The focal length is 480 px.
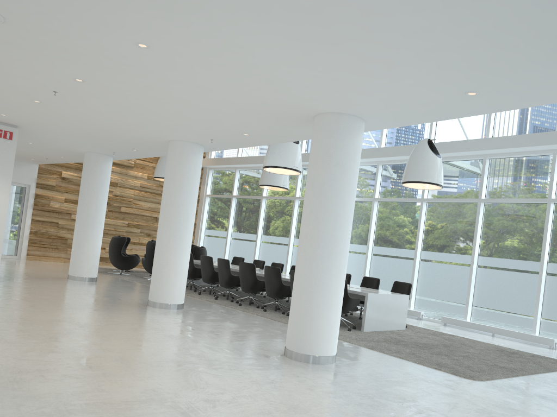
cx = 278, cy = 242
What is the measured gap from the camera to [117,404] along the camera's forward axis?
145 inches

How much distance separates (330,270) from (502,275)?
7108mm

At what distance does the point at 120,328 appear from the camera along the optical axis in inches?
258

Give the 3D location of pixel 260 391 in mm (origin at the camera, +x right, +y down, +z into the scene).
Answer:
(-164, 1391, 4470)

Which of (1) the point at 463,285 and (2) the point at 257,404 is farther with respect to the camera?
(1) the point at 463,285

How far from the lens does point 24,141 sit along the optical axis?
11.3 metres

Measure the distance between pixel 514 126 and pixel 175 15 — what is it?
10.00 meters

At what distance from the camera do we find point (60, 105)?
7.37 meters

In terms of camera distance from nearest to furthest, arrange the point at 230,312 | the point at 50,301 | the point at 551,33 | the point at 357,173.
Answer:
the point at 551,33 → the point at 357,173 → the point at 50,301 → the point at 230,312

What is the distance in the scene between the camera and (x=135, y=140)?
9.45m

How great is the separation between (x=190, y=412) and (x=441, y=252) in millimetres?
10178

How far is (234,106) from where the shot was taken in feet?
20.4

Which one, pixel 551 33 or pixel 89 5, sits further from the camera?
pixel 89 5

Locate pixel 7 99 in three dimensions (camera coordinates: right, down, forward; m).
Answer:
(-4.15, -2.19, 7.38)

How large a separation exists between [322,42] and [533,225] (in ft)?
29.0

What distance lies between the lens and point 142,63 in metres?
5.10

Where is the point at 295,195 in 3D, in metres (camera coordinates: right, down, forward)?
(0.56, -1.58, 16.35)

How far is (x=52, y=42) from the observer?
480 centimetres

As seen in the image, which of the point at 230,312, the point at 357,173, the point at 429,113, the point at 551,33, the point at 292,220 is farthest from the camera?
the point at 292,220

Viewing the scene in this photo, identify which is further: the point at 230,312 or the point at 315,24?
the point at 230,312

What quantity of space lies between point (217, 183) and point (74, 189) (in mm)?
5419

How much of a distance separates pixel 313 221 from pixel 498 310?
24.1ft

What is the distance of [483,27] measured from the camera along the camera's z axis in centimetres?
347
